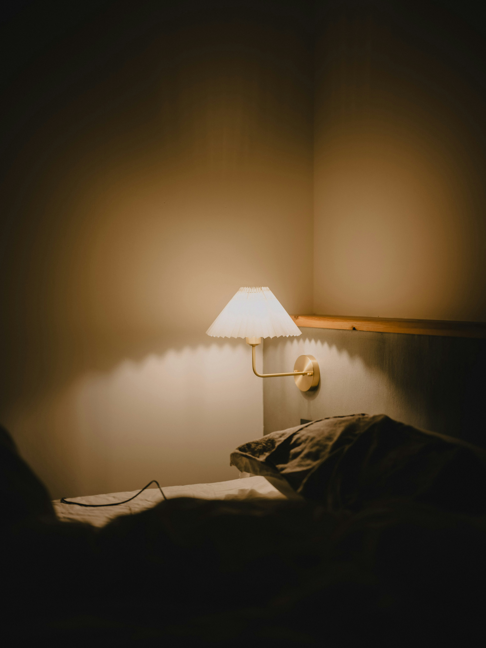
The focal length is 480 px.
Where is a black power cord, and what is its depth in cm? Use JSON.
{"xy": [114, 503], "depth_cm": 98.8}
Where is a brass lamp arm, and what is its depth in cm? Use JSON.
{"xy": [275, 374], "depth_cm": 125.8}
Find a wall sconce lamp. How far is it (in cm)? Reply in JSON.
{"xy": [263, 324], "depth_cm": 117.3}
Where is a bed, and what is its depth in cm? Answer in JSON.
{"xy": [155, 498], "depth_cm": 99.4}
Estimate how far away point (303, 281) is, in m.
1.500
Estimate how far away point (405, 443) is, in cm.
85.1
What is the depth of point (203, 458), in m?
1.391
